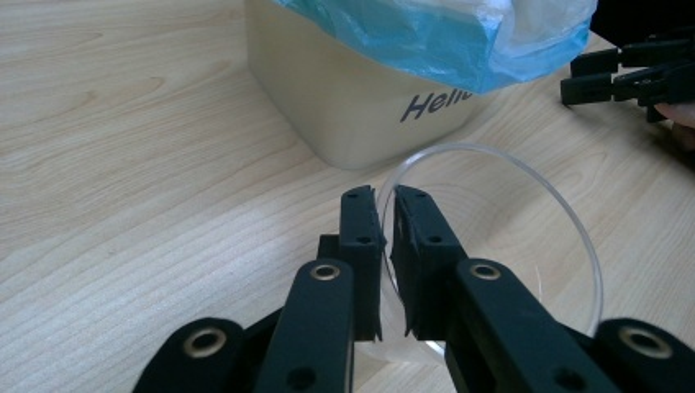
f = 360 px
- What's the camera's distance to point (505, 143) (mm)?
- Close to 287 mm.
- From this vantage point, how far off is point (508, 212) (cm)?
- Looks like 24.1 cm.
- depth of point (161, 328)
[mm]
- Roughly 156 mm.
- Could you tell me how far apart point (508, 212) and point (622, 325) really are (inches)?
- Estimated: 7.7 in.
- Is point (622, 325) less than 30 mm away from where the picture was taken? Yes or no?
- No.
